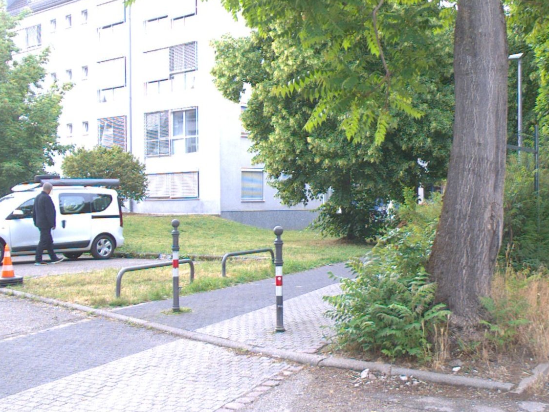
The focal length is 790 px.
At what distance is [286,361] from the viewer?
23.1 ft

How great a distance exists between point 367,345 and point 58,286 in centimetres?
708

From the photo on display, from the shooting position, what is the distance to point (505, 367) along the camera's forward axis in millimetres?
6088

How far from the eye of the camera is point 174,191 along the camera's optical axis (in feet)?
134

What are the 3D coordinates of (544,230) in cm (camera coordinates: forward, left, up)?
(948, -331, -29)

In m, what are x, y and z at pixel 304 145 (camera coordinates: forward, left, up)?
(22.48, -0.87, 1.64)

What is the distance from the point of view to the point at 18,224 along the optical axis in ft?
61.6

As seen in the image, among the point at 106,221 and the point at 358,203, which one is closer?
the point at 106,221

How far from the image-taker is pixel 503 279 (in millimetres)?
7682

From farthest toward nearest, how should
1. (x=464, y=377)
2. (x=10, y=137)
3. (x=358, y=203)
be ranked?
(x=10, y=137)
(x=358, y=203)
(x=464, y=377)

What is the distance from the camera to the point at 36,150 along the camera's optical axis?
2932 cm

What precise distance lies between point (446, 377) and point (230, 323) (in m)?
3.44

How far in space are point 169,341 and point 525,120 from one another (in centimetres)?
1527

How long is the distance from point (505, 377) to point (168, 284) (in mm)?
7356

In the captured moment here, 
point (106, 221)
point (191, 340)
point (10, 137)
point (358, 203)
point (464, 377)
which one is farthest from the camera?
point (10, 137)

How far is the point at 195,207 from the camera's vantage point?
39.9 m

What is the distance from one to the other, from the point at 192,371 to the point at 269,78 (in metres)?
18.5

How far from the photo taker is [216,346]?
25.7ft

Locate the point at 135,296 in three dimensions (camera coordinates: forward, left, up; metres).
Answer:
(11.21, 1.93, -1.20)

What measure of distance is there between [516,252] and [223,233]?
921 inches

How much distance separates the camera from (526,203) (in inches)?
356

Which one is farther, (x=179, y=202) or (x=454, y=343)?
(x=179, y=202)
